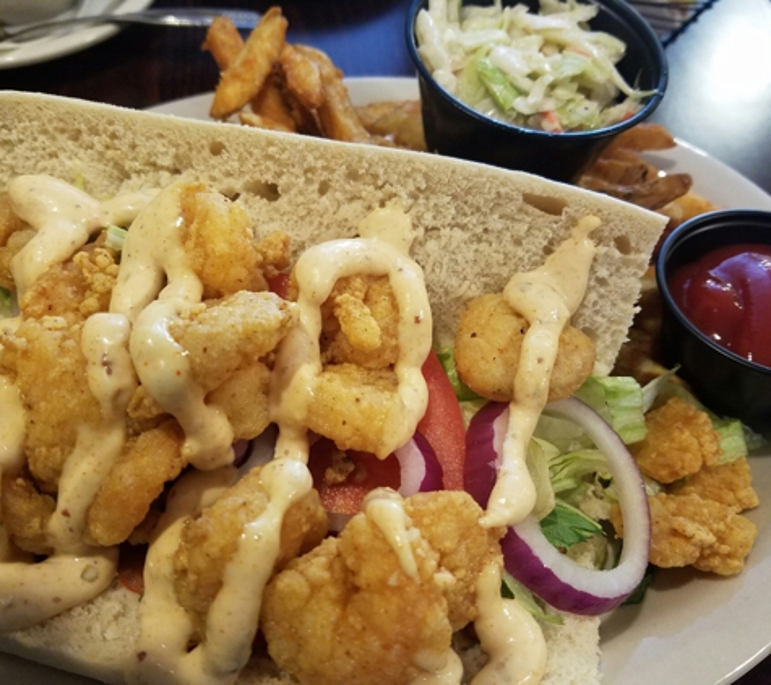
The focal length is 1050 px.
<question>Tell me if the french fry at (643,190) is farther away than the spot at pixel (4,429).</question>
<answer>Yes.</answer>
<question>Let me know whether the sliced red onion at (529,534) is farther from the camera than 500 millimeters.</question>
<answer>No.</answer>
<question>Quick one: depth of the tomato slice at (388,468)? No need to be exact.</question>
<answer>263 millimeters.</answer>
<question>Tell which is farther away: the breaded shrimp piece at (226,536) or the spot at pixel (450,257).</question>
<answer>The spot at pixel (450,257).</answer>
